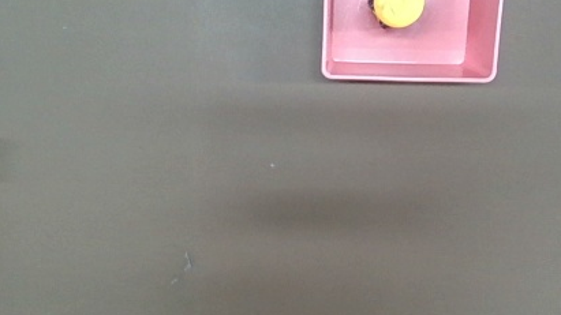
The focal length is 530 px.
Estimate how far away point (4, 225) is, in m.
0.56
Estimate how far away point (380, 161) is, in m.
0.53
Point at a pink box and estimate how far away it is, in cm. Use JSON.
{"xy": [453, 44], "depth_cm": 49.9}
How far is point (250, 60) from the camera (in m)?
0.51
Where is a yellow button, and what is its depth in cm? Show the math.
Location: (399, 0)
Edge pixels: (373, 2), (423, 2)
Size in pixels = 423 - 373 = 50 px
True size ≈ 3.9 cm
Distance = focal length * true size / size in pixels = 530 * 3.9 / 50 = 41.3 cm
